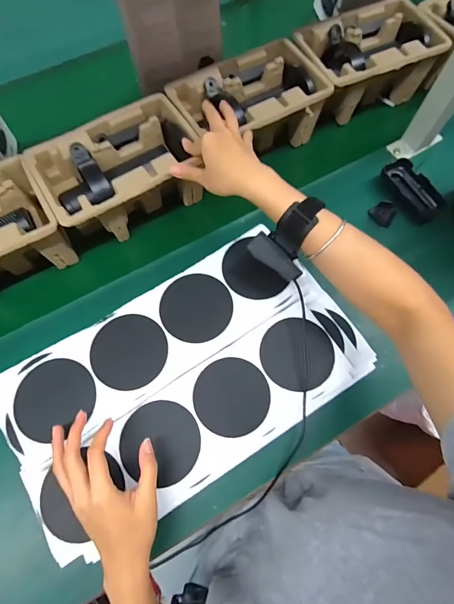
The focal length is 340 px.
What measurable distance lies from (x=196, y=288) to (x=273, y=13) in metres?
0.761

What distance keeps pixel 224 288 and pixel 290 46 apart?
420 mm

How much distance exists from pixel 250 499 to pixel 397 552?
0.944ft

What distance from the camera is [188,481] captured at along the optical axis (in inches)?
16.05

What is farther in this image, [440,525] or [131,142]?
[131,142]

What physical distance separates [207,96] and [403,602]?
0.615 meters

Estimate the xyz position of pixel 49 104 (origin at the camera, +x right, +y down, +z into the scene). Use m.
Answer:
(-0.364, -0.405, 0.693)

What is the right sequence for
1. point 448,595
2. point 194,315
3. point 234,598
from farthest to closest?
point 194,315 → point 234,598 → point 448,595

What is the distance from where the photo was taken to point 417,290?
1.121ft

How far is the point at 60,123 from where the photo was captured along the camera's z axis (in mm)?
723

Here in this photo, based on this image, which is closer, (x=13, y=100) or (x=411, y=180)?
(x=411, y=180)

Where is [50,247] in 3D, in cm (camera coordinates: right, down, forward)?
(-24.6, -7.6, 47.0)

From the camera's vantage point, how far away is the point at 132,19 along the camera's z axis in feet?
1.574

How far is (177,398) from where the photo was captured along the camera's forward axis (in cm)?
42.2

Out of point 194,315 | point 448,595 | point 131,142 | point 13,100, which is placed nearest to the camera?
point 448,595

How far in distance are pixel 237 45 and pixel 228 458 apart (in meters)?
0.938

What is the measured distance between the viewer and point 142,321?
1.434 feet

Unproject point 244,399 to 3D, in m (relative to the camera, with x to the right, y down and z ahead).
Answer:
(0.022, 0.123, 0.427)

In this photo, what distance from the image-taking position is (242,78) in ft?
1.827

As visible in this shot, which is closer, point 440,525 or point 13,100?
point 440,525

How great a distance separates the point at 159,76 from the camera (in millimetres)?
564

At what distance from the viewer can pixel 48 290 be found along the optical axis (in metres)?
0.539

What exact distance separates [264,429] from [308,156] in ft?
1.687
